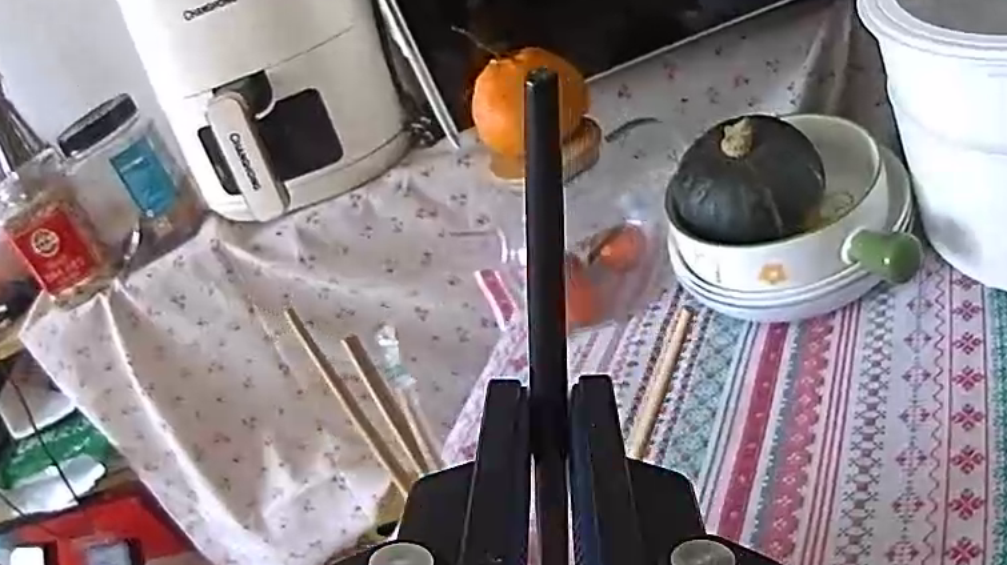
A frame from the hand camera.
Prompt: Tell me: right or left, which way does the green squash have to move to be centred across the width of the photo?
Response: left

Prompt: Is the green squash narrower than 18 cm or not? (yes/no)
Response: yes

